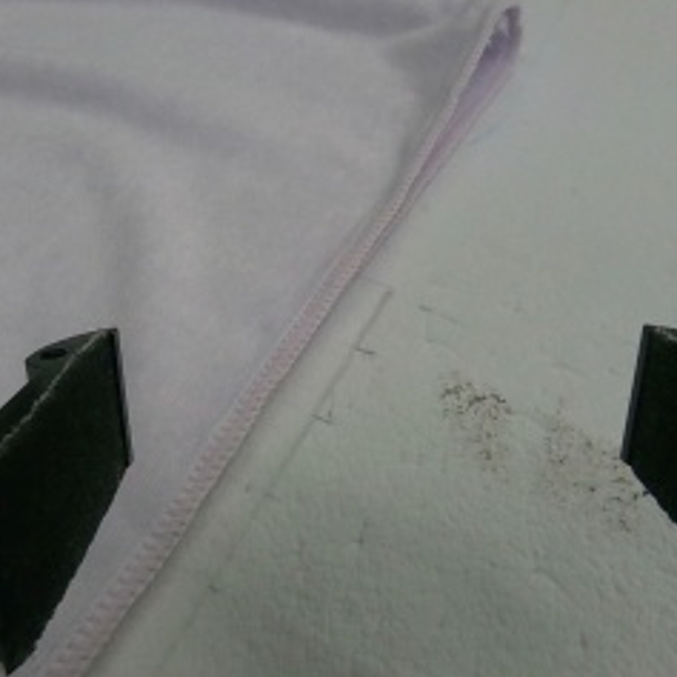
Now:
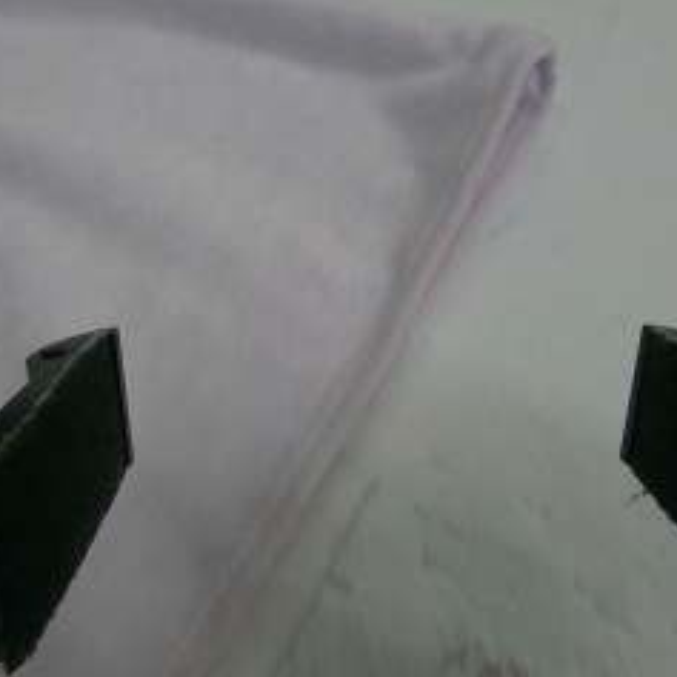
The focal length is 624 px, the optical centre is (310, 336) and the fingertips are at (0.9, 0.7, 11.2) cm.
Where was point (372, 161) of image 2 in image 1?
[382, 90]
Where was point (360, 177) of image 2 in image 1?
[373, 101]
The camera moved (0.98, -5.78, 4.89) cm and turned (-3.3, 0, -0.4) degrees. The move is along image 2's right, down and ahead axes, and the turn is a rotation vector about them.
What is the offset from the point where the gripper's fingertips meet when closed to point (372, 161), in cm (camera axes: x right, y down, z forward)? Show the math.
In image 1: (382, 90)
Lens distortion: small
Corrected for the turn = (382, 90) rotated by (3.3, 0, 0.4) degrees = (386, 48)
Disparity in y = 48 - 161 = -113 px
Pixels from centre = 48 - 336 = -288 px
Depth = (focal length · move down - pixels from centre · move ahead) / disparity = (624 · (-5.78) - (-288) · 4.89) / (-113) = (-3606.72 - (-1408.32)) / (-113) = -2198.4 / (-113) = 19.5 cm
Right of the camera = (x - centre x) · depth / focal length = (372 - 310) · 19.5 / 624 = 1.9 cm
Down from the camera = (y - centre y) · depth / focal length = (161 - 336) · 19.5 / 624 = -5.5 cm
From the fingertips = (right, down, depth) - fingertips = (1.9, -5.5, 19.5) - (0.9, 0.7, 11.2) = (1.0, -6.2, 8.3) cm
Would the fingertips close on that exact spot? no
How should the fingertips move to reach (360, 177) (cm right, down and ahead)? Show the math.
In image 1: (373, 101)
Lens distortion: small
Corrected for the turn = (373, 101) rotated by (3.3, 0, 0.4) degrees = (376, 59)
Disparity in y = 59 - 177 = -118 px
Pixels from centre = 59 - 336 = -277 px
Depth = (focal length · move down - pixels from centre · move ahead) / disparity = (624 · (-5.78) - (-277) · 4.89) / (-118) = (-3606.72 - (-1354.53)) / (-118) = -2252.19 / (-118) = 19.1 cm
Right of the camera = (x - centre x) · depth / focal length = (360 - 310) · 19.1 / 624 = 1.5 cm
Down from the camera = (y - centre y) · depth / focal length = (177 - 336) · 19.1 / 624 = -4.9 cm
From the fingertips = (right, down, depth) - fingertips = (1.5, -4.9, 19.1) - (0.9, 0.7, 11.2) = (0.6, -5.6, 7.9) cm
Would the fingertips close on that exact spot? no
